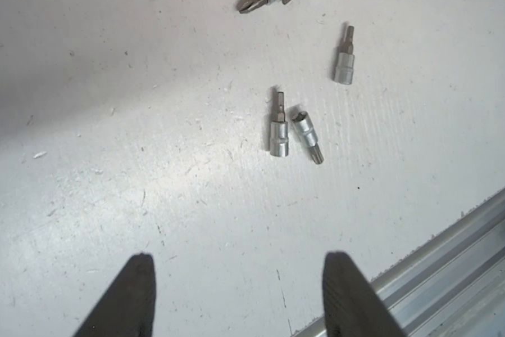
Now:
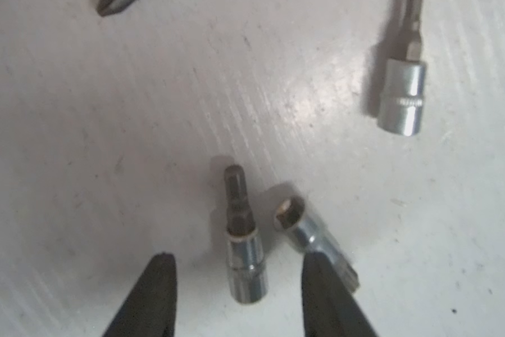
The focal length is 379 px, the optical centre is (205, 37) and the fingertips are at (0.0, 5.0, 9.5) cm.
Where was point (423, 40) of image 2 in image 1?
[353, 46]
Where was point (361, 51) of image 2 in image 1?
[329, 49]
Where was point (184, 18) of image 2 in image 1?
[267, 21]
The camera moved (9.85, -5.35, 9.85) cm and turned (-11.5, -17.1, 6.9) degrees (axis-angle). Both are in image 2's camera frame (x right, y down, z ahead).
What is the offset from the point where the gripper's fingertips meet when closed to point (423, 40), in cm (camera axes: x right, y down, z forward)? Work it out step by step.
Same point in image 1: (353, 46)
Lens distortion: small
Corrected for the turn = (353, 46) rotated by (11.5, 17.1, -6.9) degrees = (506, -67)
Shift in y = -67 - 40 = -107 px
Pixels from centre = -67 - 37 = -104 px
Depth = (focal length × move down - pixels from centre × move ahead) / shift = (379 × (-5.35) - (-104) × 9.85) / (-107) = (-2027.65 - (-1024.4)) / (-107) = -1003.25 / (-107) = 9.4 cm
Right of the camera = (x - centre x) × depth / focal length = (423 - 205) × 9.4 / 379 = 5.4 cm
Down from the camera = (y - centre y) × depth / focal length = (40 - 37) × 9.4 / 379 = 0.1 cm
From the fingertips = (right, down, depth) - fingertips = (5.4, 0.1, 9.4) - (0.0, 5.0, 9.5) = (5.4, -4.9, -0.1) cm
Between the fingers? no
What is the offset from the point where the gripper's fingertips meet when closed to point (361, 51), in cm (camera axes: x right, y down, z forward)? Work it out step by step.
Same point in image 1: (329, 49)
Lens distortion: small
Corrected for the turn = (329, 49) rotated by (11.5, 17.1, -6.9) degrees = (472, -58)
Shift in x = 472 - 361 = 111 px
Pixels from centre = 472 - 205 = 267 px
Depth = (focal length × move right - pixels from centre × move ahead) / shift = (379 × 9.85 - 267 × 9.85) / 111 = (3733.15 - 2629.95) / 111 = 1103.2 / 111 = 9.9 cm
Right of the camera = (x - centre x) × depth / focal length = (361 - 205) × 9.9 / 379 = 4.1 cm
Down from the camera = (y - centre y) × depth / focal length = (51 - 37) × 9.9 / 379 = 0.4 cm
From the fingertips = (right, down, depth) - fingertips = (4.1, 0.4, 9.9) - (0.0, 5.0, 9.5) = (4.1, -4.6, 0.4) cm
Between the fingers? no
